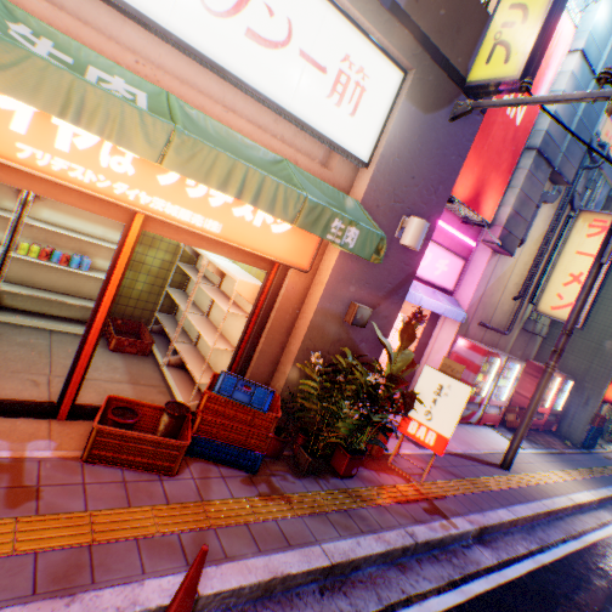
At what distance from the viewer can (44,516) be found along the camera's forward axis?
3.28 meters

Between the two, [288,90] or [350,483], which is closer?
[288,90]

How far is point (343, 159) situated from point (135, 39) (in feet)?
8.54

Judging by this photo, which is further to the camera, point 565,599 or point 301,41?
point 565,599

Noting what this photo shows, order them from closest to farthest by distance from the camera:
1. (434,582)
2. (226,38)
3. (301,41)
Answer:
(226,38) → (301,41) → (434,582)

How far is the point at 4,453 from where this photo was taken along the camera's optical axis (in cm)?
373

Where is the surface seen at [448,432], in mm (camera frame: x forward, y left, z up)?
(6209, -2267, -1980)

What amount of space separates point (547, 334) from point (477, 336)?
18.8 feet

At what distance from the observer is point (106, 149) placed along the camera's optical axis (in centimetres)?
361

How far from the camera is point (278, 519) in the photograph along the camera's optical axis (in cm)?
428

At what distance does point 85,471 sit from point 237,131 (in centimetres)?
371

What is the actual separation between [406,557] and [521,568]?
2.05 metres

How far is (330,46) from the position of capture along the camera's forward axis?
13.8ft

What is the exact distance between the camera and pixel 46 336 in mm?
6056

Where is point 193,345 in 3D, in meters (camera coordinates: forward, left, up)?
(6.65, 1.85, -0.63)

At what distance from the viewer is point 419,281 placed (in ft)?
31.9

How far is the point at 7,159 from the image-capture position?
330 centimetres

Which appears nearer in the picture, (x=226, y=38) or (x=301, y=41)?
(x=226, y=38)

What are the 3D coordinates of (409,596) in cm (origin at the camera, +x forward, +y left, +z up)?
(426, -110, -301)

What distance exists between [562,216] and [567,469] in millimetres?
7154

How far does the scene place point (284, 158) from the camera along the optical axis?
4572 millimetres

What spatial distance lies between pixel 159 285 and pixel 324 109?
183 inches

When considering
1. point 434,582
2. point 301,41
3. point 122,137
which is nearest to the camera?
point 122,137
